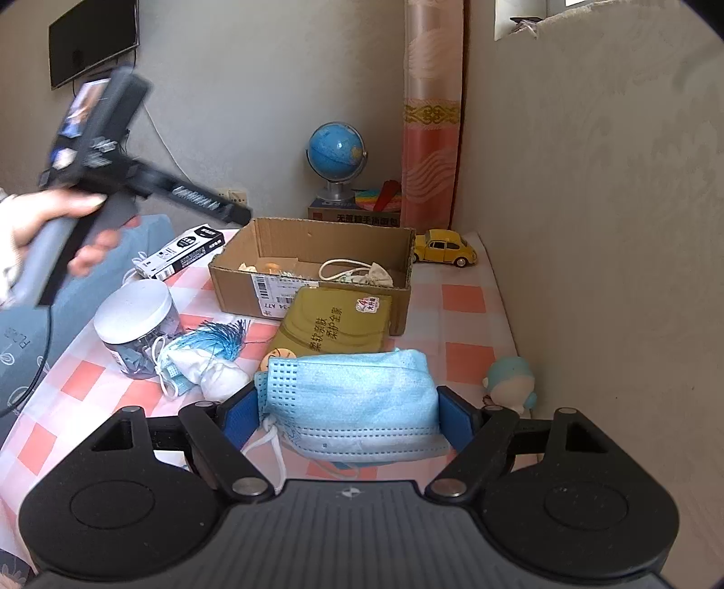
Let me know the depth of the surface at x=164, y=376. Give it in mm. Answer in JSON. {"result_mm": 297}
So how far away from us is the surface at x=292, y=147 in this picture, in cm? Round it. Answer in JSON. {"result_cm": 122}
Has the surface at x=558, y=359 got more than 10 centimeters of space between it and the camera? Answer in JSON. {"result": true}
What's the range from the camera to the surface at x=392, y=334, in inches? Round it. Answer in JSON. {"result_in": 14}
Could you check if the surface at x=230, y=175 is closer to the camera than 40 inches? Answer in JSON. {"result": false}
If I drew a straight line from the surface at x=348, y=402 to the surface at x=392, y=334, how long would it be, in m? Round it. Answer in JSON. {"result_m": 0.25}
